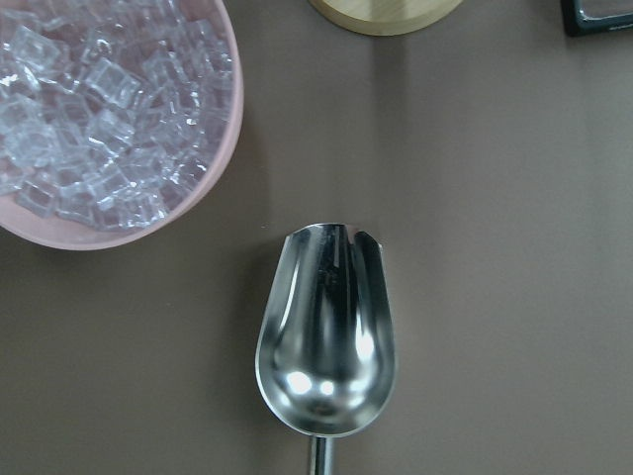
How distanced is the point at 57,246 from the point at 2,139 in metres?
0.096

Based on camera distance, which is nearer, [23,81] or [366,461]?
[23,81]

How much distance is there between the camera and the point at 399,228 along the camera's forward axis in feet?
1.130

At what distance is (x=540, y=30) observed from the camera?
1.082 ft

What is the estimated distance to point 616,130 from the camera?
1.066 feet

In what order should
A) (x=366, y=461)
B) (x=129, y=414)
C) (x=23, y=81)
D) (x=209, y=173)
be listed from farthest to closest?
(x=129, y=414) → (x=366, y=461) → (x=23, y=81) → (x=209, y=173)

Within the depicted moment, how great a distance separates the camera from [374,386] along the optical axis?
320 millimetres

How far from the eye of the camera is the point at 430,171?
13.42 inches

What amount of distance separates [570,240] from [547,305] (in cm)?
4.9

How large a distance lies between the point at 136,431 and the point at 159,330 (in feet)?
0.285

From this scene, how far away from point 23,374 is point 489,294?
385 millimetres

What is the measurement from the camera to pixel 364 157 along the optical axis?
346 millimetres

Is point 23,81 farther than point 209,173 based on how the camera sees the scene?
Yes

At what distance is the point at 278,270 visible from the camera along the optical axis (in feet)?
1.076

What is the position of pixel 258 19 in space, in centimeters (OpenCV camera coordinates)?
(-4.6, -16.8, 35.4)

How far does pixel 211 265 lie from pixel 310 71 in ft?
0.555

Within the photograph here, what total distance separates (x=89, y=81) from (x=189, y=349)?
21.1 centimetres

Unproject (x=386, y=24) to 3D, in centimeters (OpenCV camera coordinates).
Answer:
(5.0, -15.5, 33.4)

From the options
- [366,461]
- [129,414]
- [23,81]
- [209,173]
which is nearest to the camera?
[209,173]

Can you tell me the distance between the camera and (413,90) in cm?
34.1

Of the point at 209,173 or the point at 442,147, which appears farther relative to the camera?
the point at 442,147

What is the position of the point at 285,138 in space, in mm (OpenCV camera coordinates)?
(-25, -76, 353)

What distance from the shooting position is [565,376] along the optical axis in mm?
333
